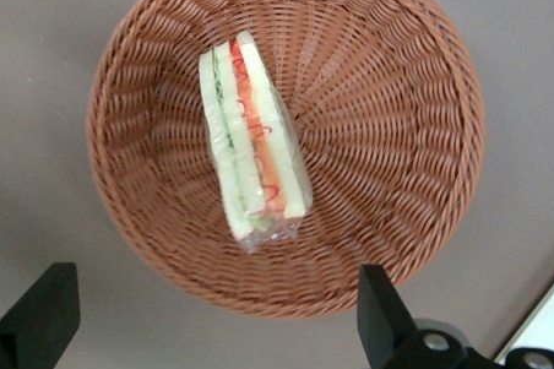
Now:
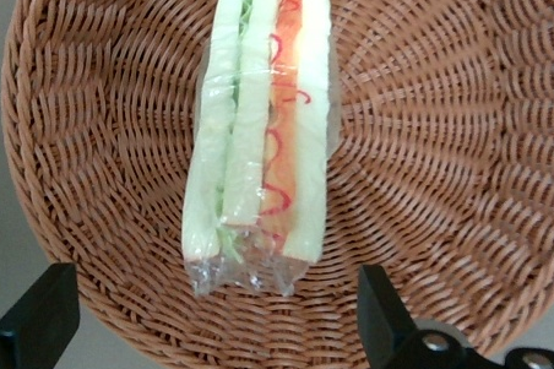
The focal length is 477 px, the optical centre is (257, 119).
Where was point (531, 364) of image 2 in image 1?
on the gripper
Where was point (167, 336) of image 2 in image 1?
[256, 299]
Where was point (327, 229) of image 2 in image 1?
[330, 194]
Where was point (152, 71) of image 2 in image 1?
[179, 141]
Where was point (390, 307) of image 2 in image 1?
on the gripper
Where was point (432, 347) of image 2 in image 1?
on the gripper
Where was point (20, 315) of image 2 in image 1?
on the gripper
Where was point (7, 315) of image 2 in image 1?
on the gripper
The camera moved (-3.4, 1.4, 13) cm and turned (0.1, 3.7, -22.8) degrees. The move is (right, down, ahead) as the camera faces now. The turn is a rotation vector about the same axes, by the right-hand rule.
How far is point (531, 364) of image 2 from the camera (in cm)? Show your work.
Same point in image 1: it moves with the camera, so can't triangulate
Depth by eye ≈ 9.4 cm
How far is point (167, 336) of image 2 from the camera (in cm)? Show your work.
Same point in image 1: (256, 299)
Lens distortion: small
Corrected for the turn = (256, 299) rotated by (-0.1, -3.7, 22.8) degrees = (155, 281)
Parallax in y = 281 − 336 = -55 px
Pixels from centre = 281 − 119 = 162 px
Depth = (focal length × move down − pixels from centre × move ahead) ÷ parallax = (477 × 1.4 − 162 × 13) ÷ (-55) = (667.8 − 2106) ÷ (-55) = -1438.2 ÷ (-55) = 26.1 cm
